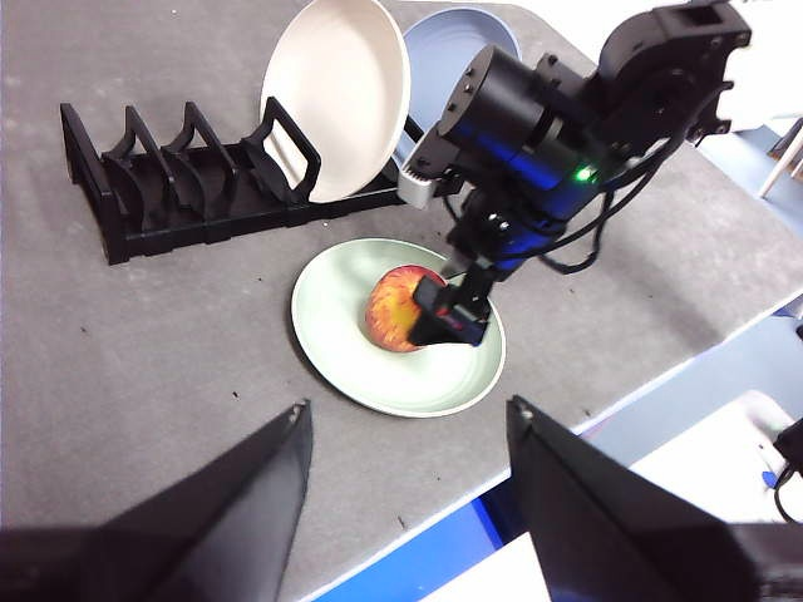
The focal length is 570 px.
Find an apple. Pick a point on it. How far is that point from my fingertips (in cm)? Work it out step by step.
Where the fingertips would meet: at (415, 438), depth ≈ 12.3 cm
Apple: at (392, 310), depth ≈ 47.0 cm
Ahead = object depth − fingertip depth = 47.0 − 12.3 = 34.7 cm
Right of the fingertips ≈ -1.7 cm
Down from the fingertips ≈ -2.3 cm
Straight-line distance = √(ahead² + right² + down²) = √(34.7² + (-1.7)² + (-2.3)²) = 34.8 cm
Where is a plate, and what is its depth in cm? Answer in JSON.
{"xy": [433, 381], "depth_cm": 50.1}
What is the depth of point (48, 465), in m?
0.371
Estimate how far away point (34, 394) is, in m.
0.396
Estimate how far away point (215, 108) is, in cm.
65.9
